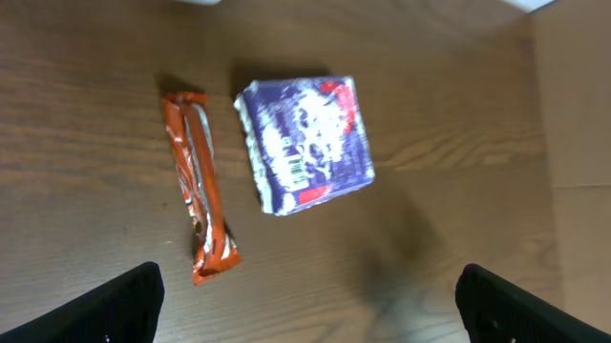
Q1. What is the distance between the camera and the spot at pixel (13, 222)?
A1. about 23.2 centimeters

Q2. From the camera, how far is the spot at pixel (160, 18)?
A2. about 29.5 centimeters

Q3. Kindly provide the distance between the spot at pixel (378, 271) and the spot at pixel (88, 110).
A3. about 36.8 centimeters

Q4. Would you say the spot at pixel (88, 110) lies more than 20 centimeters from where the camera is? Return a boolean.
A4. true

